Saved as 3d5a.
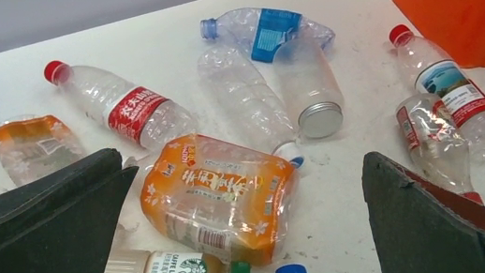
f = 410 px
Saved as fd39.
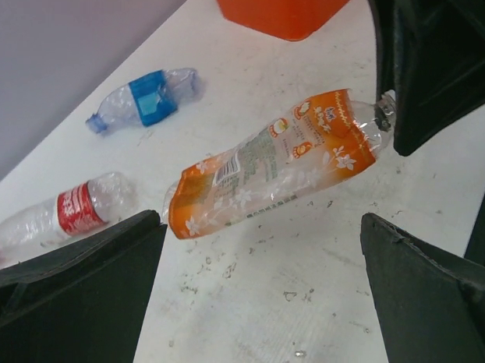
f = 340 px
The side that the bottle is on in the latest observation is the left.
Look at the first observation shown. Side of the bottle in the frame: right.
